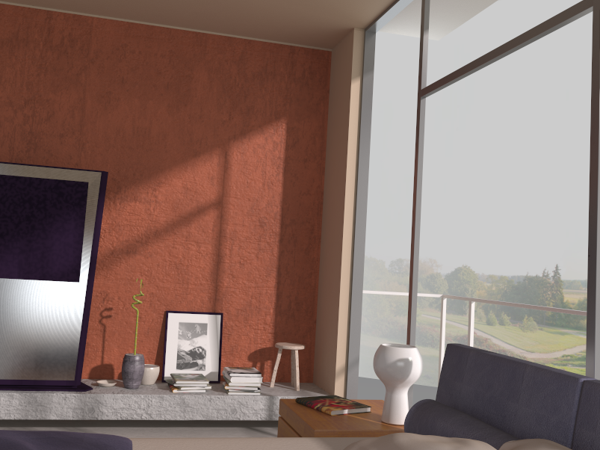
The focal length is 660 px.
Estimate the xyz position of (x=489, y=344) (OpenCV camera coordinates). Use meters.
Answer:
(5.91, 3.75, 20.94)

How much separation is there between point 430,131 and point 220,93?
1760 centimetres

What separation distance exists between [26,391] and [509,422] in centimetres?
350

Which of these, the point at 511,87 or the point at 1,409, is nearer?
the point at 1,409

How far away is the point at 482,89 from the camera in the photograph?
71.1 ft

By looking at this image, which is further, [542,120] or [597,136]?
[542,120]

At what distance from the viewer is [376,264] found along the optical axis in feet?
74.3

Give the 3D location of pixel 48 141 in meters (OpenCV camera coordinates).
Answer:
(-1.97, -0.65, 5.16)

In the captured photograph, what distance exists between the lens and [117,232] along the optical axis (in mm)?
5264

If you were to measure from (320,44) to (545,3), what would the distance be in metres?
18.0

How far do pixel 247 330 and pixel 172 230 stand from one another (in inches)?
40.7

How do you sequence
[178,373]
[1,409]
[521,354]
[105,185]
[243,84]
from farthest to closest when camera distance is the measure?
[521,354], [243,84], [178,373], [105,185], [1,409]

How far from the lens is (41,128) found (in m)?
5.15

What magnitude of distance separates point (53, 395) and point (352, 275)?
231 cm

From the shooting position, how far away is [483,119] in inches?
849

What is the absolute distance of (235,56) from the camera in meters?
5.58

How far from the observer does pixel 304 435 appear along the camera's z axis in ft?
9.57

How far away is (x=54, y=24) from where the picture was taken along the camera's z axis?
5.20m

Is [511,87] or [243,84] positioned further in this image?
[511,87]

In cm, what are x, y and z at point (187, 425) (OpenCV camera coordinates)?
(-84, 150, 501)

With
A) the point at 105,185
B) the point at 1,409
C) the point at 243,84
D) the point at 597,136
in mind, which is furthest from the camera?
the point at 243,84

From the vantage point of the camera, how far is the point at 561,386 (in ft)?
6.74

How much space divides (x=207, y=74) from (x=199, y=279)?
1.71 m
